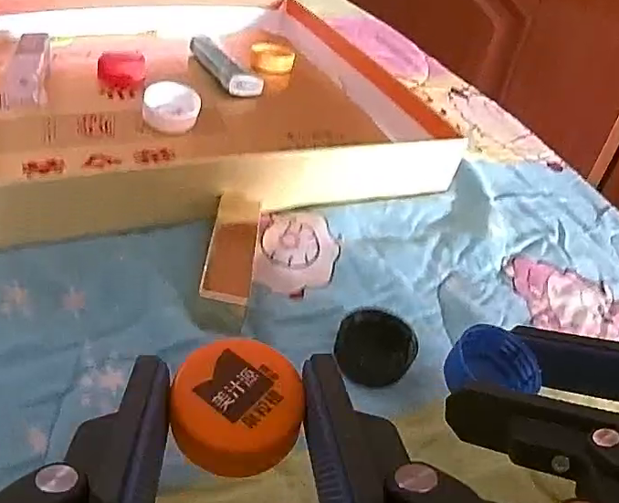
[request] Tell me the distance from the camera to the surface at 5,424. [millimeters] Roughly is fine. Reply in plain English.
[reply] 148 millimetres or so.
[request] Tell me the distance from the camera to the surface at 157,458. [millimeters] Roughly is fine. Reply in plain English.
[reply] 94 millimetres or so.
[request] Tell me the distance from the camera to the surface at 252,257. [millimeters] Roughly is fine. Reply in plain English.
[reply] 213 millimetres or so.
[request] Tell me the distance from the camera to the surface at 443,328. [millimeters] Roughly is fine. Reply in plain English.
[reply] 231 millimetres or so.
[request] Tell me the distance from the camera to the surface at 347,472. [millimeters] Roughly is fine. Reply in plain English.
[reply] 85 millimetres or so.
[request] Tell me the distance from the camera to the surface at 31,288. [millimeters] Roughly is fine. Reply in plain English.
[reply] 190 millimetres or so.
